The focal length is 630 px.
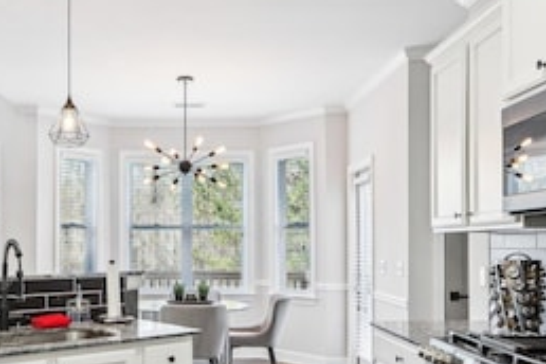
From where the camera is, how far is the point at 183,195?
7.48m

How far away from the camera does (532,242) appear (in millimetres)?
3240

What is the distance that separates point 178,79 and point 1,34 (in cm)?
171

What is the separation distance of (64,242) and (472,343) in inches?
211

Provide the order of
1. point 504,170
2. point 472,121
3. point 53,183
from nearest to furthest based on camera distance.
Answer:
1. point 504,170
2. point 472,121
3. point 53,183

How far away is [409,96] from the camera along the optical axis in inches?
198

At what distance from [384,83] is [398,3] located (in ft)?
5.34

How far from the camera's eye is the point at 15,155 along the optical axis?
6.47m

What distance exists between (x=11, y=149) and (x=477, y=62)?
16.1 ft

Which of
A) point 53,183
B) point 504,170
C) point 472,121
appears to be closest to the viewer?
point 504,170

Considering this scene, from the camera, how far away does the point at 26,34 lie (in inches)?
174

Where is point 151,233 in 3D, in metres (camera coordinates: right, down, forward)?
(-1.47, 0.63, 7.38)

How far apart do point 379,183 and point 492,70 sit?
2656mm

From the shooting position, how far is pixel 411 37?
4.80 meters

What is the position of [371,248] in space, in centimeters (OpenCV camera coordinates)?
(90, 66, 617)

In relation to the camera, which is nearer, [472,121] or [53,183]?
[472,121]

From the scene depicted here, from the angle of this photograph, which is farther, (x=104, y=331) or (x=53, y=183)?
(x=53, y=183)

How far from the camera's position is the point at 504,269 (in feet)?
9.65

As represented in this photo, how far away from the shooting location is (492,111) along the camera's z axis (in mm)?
3145

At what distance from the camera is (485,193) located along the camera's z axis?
10.4ft

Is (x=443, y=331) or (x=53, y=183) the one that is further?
(x=53, y=183)

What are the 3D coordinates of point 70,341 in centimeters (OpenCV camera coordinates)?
(-87, 68, 257)

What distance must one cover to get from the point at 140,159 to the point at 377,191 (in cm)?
301
